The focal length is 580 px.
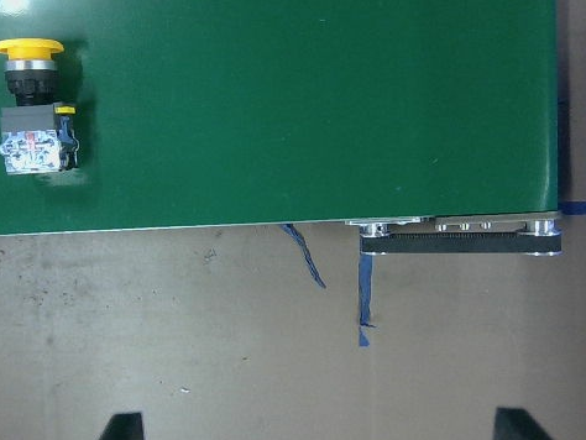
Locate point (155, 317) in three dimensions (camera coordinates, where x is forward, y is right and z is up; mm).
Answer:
(442, -107, -75)

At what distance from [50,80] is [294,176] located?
0.161m

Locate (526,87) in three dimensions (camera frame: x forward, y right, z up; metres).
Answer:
(0.359, 0.143, 0.082)

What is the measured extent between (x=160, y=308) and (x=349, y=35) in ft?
0.800

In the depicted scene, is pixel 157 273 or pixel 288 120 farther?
pixel 157 273

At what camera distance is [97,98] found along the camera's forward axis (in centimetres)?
35.7

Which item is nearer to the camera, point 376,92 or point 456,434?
point 376,92

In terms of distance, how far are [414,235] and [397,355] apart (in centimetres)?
11.3

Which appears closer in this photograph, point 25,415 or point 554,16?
point 554,16

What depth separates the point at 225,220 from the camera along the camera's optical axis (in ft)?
1.186

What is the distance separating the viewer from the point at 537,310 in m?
0.444

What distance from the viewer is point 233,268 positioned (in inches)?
17.28

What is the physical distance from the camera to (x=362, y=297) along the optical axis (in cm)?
44.2

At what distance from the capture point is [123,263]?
0.438 m

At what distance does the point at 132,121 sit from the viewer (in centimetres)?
35.8

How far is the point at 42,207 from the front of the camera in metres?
0.361

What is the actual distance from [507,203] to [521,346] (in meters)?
0.142

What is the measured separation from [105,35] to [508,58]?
25.0cm

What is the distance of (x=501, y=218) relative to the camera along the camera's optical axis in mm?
362

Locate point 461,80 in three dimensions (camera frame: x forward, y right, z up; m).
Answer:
(0.358, 0.104, 0.086)

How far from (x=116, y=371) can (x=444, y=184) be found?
11.15 inches
